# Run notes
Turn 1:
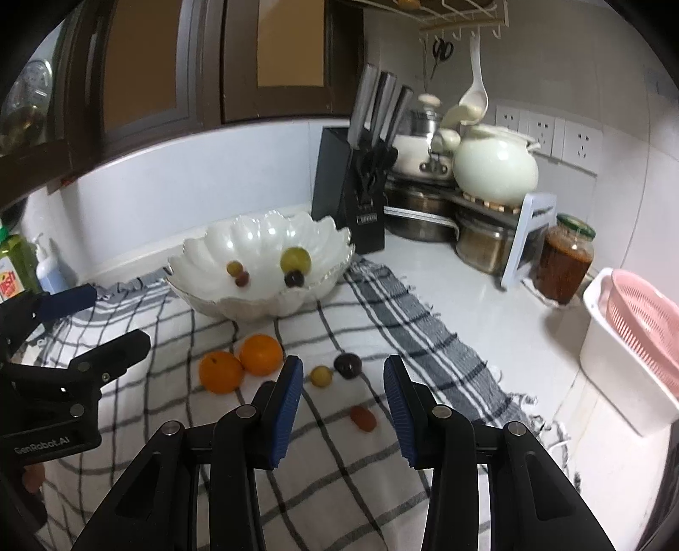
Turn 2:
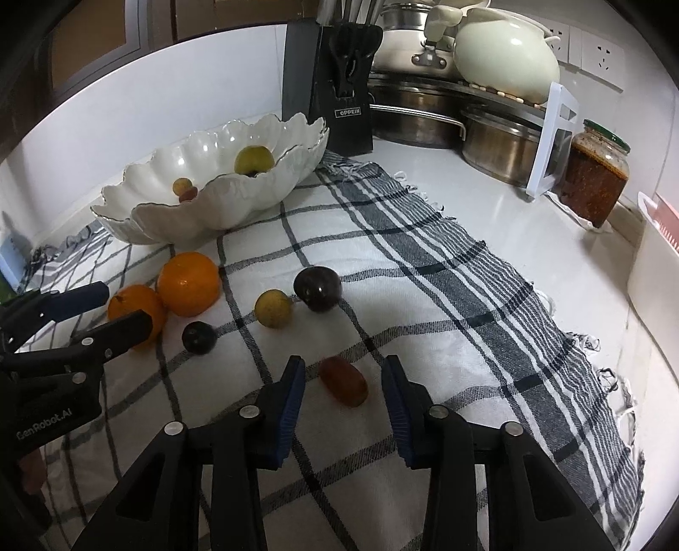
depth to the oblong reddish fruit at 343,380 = 122 millimetres.
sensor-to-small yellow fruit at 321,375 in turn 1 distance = 245 millimetres.
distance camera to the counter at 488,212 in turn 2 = 247 millimetres.
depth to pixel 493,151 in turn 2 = 292 millimetres.
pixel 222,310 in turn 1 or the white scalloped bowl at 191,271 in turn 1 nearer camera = Pixel 222,310 in turn 1.
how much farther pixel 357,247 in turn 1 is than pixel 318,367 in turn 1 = 221 millimetres.
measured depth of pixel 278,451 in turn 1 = 68 millimetres.
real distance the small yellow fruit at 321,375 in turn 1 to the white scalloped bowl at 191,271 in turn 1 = 284 millimetres.
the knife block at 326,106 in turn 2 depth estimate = 284 millimetres.
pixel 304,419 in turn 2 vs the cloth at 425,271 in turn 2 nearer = Pixel 304,419 in turn 2.
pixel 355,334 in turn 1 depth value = 317 millimetres.
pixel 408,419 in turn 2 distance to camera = 76 millimetres.
